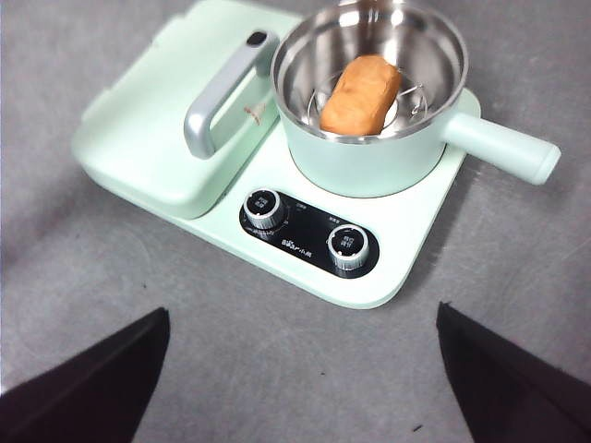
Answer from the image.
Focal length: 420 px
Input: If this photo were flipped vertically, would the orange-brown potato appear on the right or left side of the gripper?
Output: right
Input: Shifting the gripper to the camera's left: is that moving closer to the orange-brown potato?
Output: no
